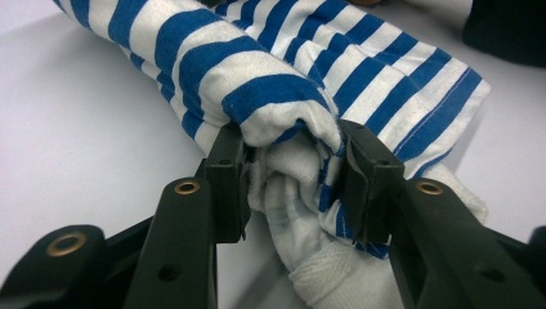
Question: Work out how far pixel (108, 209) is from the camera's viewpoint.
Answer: Approximately 10.5 cm.

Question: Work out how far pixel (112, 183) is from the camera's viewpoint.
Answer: Approximately 11.0 cm.

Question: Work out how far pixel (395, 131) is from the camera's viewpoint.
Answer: Approximately 10.3 cm.

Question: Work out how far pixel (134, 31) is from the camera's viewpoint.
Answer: Approximately 11.0 cm.

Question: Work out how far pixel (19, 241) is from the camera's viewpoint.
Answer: Approximately 9.6 cm.

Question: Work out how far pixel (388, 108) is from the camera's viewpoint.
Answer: Approximately 10.6 cm.

